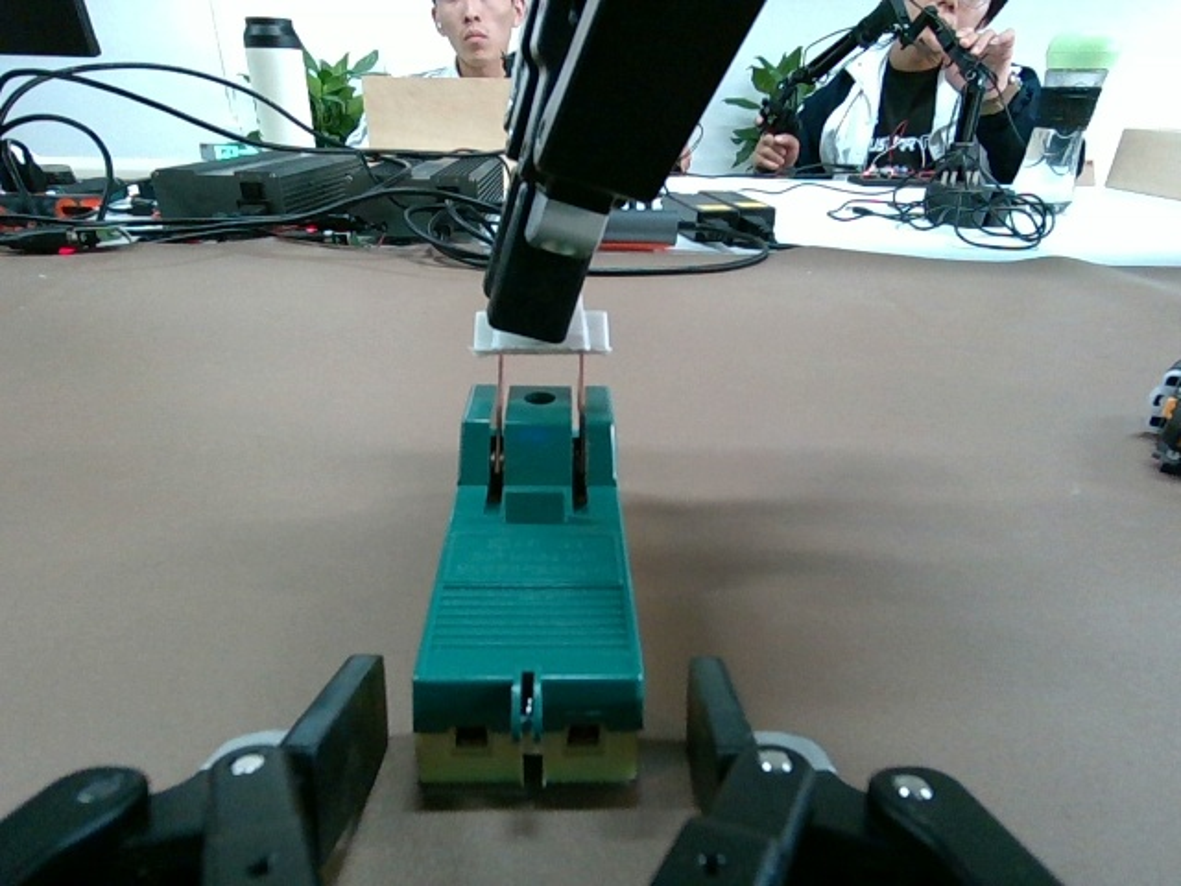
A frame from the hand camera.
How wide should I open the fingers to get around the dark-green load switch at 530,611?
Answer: 4.3 centimeters
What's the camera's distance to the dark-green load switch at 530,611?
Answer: 14.8 centimeters
